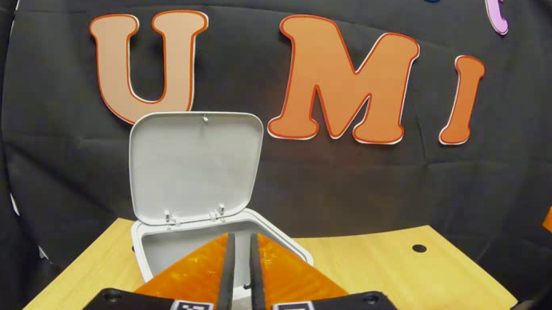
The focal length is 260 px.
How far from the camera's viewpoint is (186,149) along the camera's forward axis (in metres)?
0.35

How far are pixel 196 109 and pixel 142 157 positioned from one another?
265 mm

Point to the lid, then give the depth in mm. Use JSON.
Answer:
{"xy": [196, 167], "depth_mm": 370}

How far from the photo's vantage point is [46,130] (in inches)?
19.35

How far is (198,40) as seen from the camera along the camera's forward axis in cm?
48.3

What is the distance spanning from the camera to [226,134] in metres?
0.37

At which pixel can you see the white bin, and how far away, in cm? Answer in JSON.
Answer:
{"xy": [152, 251], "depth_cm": 36.4}

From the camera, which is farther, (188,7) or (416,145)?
(416,145)

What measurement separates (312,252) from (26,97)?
0.97 m

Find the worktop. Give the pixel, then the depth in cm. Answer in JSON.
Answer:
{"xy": [408, 283], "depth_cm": 57.1}

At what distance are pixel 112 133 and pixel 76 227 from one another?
0.45 metres

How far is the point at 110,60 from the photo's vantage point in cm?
47.3

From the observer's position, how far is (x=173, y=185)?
36.0 cm

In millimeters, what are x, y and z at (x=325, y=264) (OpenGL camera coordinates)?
(152, -365, -681)

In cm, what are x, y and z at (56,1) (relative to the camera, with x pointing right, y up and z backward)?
(-57.2, 44.1, -36.2)

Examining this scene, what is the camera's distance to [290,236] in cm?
78.1

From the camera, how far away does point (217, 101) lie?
54.5 cm

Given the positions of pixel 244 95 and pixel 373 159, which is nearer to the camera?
pixel 244 95

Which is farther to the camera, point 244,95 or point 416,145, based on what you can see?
point 416,145

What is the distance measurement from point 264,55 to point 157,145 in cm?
33.8
